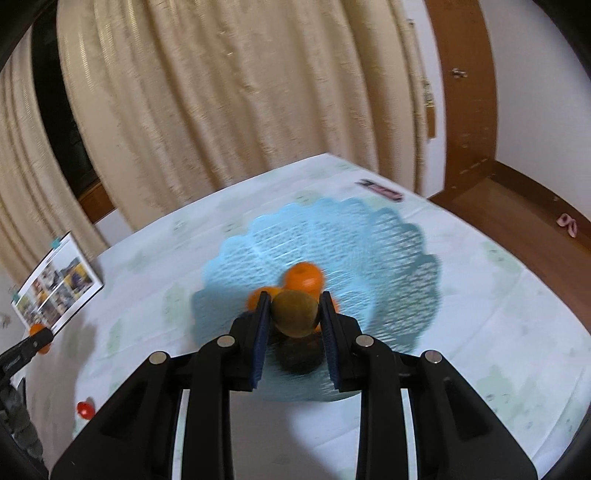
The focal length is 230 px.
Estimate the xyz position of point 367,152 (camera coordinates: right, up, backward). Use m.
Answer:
(0.277, 0.332, -0.767)

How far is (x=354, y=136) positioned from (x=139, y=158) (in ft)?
2.39

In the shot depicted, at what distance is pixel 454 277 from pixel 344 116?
0.69 meters

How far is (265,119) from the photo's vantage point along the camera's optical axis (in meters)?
0.57

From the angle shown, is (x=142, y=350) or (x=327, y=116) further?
(x=327, y=116)

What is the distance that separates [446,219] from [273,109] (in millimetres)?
628

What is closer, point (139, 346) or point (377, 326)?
point (377, 326)

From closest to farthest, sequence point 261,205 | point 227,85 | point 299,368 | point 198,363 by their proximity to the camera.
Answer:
point 198,363 < point 299,368 < point 261,205 < point 227,85

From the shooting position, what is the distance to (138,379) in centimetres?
5.0

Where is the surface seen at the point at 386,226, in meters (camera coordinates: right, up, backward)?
(0.095, 0.016, -0.219)

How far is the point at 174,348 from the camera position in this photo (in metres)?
0.21

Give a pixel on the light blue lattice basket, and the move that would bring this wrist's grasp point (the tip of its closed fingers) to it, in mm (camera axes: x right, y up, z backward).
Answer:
(406, 259), offset (104, 21, -61)

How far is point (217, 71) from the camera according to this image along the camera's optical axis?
50.6cm

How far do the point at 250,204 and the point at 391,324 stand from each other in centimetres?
33.0

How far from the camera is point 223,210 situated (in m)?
0.43

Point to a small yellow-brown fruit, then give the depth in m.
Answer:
(294, 313), 0.110 m

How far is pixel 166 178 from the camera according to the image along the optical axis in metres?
0.54

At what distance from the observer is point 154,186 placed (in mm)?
602

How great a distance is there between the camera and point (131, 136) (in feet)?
1.59
